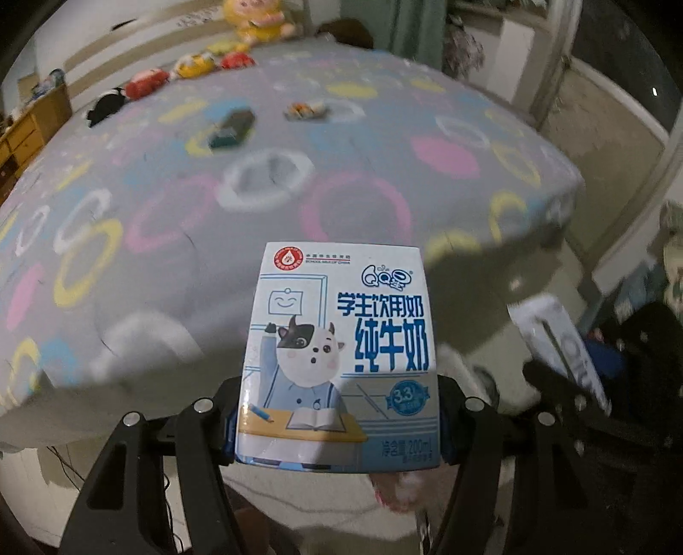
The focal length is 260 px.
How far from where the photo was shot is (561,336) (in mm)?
110

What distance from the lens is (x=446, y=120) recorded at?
0.380 metres

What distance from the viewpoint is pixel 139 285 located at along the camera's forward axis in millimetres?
166

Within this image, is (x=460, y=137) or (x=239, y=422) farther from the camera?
(x=460, y=137)

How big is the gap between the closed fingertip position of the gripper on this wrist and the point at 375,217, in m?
0.134

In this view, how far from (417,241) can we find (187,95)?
698 mm

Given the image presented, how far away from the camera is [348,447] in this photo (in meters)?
0.066

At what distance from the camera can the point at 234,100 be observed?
0.395m

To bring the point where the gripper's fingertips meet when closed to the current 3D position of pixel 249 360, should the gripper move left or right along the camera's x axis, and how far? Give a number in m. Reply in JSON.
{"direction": "left", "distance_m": 0.028}

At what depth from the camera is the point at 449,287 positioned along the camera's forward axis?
273mm

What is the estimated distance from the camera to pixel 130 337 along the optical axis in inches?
5.78

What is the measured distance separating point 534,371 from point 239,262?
21.0 cm

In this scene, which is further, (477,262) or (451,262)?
(477,262)

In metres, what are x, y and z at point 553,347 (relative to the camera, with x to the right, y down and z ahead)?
(0.121, 0.034, 0.108)

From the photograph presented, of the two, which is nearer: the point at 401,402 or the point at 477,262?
the point at 401,402

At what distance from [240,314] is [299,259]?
0.098 metres

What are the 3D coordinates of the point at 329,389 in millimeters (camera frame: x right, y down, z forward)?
(-3, 31, 75)

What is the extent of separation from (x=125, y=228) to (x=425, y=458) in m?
0.302

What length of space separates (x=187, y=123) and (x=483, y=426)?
20.92 inches

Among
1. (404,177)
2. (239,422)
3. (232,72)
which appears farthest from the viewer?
(232,72)

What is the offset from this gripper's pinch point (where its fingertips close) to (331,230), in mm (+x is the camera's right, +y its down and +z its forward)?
(-5, -80, 76)

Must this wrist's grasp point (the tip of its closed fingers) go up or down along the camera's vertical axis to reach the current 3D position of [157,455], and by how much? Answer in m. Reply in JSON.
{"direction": "down", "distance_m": 0.019}

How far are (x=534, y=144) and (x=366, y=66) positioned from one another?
56.2 centimetres

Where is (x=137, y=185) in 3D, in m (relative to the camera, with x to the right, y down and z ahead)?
(-0.252, -0.127, 0.239)

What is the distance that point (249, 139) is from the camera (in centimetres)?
29.4

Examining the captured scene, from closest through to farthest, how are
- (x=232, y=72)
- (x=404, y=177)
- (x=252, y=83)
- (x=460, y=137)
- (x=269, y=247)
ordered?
1. (x=269, y=247)
2. (x=404, y=177)
3. (x=460, y=137)
4. (x=252, y=83)
5. (x=232, y=72)

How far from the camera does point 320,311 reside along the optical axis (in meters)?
0.087
